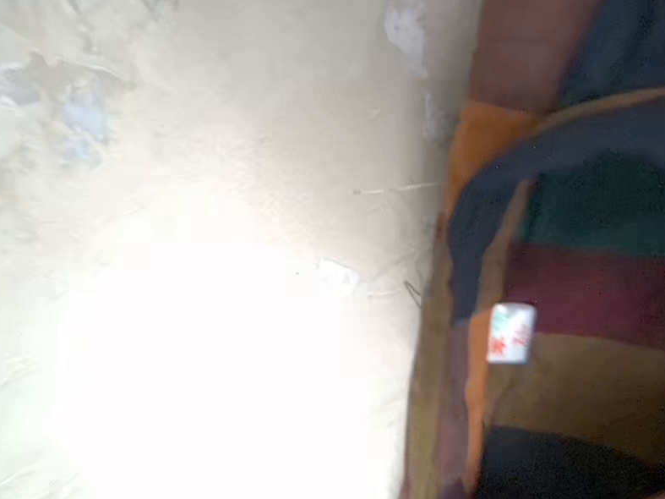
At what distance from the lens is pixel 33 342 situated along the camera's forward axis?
0.228m

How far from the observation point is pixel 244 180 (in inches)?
8.68

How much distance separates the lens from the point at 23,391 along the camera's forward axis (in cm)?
23.0

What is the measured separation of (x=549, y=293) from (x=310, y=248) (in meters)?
0.090

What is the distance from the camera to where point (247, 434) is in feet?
0.755

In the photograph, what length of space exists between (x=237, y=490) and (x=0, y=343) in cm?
10.8

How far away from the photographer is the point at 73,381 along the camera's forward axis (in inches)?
9.03

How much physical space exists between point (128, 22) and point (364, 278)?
0.124 metres

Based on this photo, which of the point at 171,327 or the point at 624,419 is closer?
the point at 624,419

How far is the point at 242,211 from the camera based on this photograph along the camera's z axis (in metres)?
0.222

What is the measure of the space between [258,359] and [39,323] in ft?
0.283

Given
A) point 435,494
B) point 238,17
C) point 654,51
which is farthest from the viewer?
point 238,17

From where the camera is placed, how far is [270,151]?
219mm

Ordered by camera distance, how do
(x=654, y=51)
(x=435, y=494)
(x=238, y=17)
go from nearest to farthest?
(x=654, y=51) < (x=435, y=494) < (x=238, y=17)

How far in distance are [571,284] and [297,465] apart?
5.01 inches

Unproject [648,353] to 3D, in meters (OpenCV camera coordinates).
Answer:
(0.102, 0.032, 0.178)

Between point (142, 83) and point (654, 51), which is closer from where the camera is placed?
point (654, 51)

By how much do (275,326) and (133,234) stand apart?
64mm

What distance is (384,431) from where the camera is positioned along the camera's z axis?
22.9cm

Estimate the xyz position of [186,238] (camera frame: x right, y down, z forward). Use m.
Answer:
(-0.056, -0.003, 0.223)

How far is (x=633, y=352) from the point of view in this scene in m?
0.179

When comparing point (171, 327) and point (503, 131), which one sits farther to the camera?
point (171, 327)

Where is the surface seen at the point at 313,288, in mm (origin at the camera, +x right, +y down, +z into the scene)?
(-7, 15, 224)
